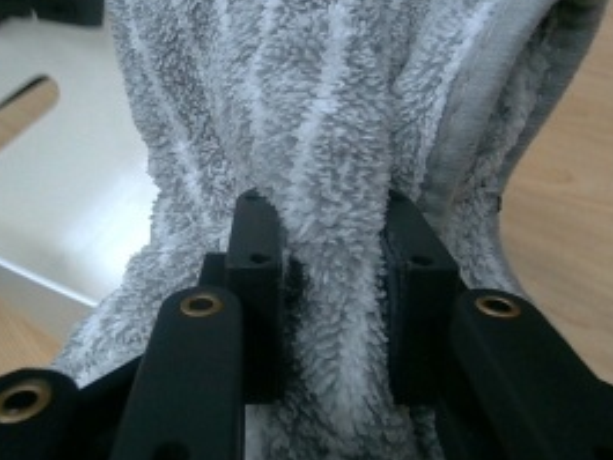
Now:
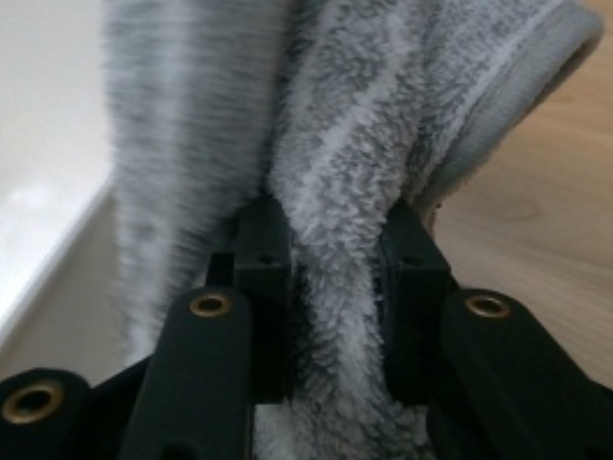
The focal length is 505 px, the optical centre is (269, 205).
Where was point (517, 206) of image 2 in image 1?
[556, 175]
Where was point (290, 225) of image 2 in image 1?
moved
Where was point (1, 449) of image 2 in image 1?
on the gripper
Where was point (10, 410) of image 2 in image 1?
on the gripper
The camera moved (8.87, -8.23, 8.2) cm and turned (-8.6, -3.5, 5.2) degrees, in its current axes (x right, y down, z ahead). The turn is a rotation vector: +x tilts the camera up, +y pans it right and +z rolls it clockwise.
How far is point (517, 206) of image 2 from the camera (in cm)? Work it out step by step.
Match in image 1: (556, 175)
Lens distortion: small
Without the rotation = (556, 175) rotated by (8.6, 3.5, -5.2) degrees = (599, 66)
Disparity in y = 66 - 206 = -140 px
Pixels from centre = 66 - 205 = -139 px
Depth = (focal length · move down - pixels from centre · move ahead) / disparity = (505 · (-8.23) - (-139) · 8.2) / (-140) = (-4156.15 - (-1139.8)) / (-140) = -3016.35 / (-140) = 21.5 cm
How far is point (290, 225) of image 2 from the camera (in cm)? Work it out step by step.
Match in image 1: it moved, so can't triangulate
Estimated depth ≈ 9.0 cm
